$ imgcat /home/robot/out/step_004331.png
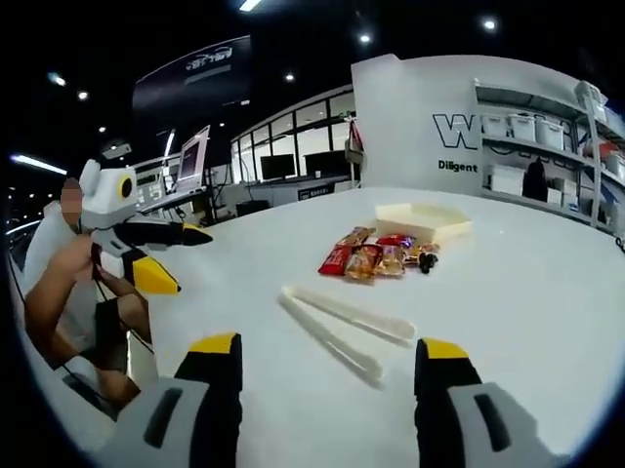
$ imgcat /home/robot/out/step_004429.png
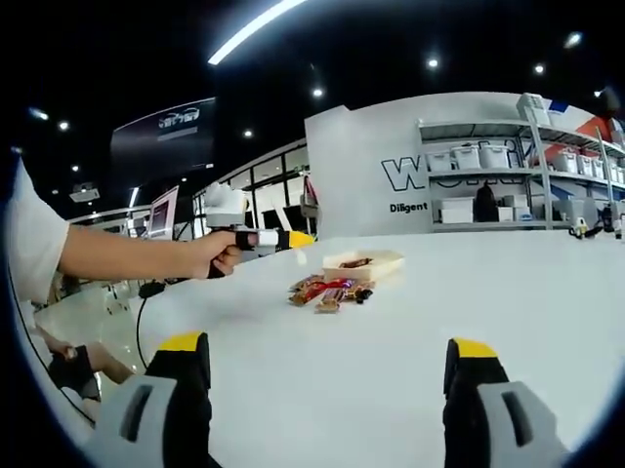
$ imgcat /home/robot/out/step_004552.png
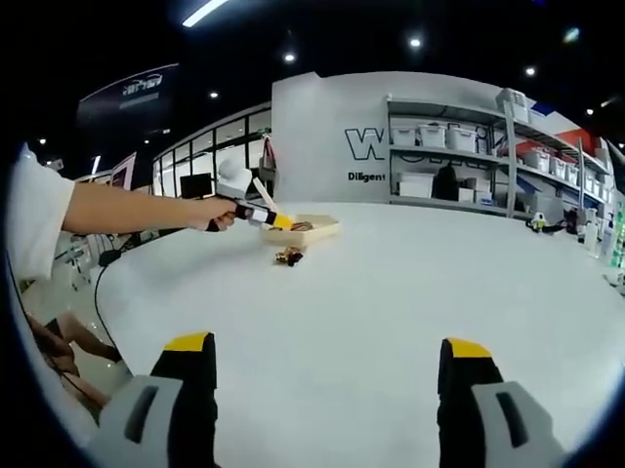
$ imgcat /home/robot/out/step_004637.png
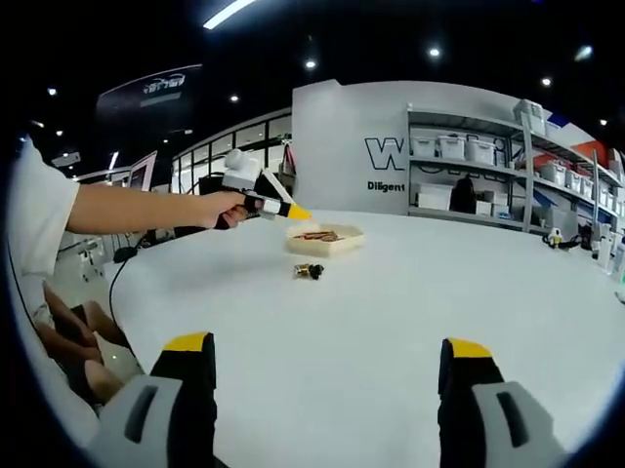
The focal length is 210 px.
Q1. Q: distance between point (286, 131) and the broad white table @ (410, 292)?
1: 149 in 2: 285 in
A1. 1

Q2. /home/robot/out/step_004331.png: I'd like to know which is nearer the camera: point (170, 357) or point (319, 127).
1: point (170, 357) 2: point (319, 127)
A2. 1

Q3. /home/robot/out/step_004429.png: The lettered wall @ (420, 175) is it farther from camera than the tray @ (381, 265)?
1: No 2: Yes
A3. 2

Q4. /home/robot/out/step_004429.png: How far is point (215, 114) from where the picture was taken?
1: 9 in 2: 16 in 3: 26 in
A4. 3

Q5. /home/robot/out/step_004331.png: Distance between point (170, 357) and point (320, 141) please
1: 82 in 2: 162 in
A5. 2

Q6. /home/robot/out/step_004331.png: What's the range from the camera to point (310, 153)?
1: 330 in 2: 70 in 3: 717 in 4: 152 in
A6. 4

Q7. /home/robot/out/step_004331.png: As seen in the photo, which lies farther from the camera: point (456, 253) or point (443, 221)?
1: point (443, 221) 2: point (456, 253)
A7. 1

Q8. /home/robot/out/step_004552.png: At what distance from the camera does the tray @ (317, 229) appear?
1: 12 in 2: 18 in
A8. 2

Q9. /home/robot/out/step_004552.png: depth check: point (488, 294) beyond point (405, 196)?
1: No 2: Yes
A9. 1

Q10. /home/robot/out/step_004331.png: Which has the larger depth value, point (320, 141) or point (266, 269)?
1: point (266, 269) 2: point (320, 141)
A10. 2

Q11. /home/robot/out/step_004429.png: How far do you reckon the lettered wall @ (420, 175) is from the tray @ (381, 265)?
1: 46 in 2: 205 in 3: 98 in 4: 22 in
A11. 3

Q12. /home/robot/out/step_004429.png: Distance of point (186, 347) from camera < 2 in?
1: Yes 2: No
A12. 2

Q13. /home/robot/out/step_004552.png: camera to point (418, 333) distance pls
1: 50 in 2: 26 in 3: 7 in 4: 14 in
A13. 3

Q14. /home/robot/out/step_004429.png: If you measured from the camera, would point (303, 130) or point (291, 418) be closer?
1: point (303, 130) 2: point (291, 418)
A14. 2

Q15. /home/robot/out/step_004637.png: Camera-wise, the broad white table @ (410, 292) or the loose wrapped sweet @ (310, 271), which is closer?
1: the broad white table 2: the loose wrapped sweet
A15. 1

